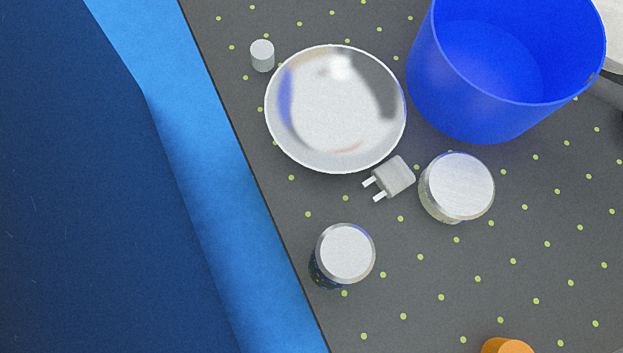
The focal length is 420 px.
Q: Depth comparison between the cap near column 262, row 55 and the can near column 341, row 256: which is farther?
A: The cap.
Q: Is the pot near column 506, row 64 nearer to the point the photo was taken from than the surface at column 276, row 279?
A: Yes.
Q: quick q: the surface at column 583, row 264 farther from cam than the surface at column 222, row 128?
A: No.
Q: Need to know if the surface at column 113, row 123 is further from the camera than the surface at column 230, row 146.
A: No.
Q: Give an estimate of the distance between the can near column 341, row 256 and the cap near column 262, row 55. In mm, please. Spell it out.
A: Two hundred ninety-eight millimetres.
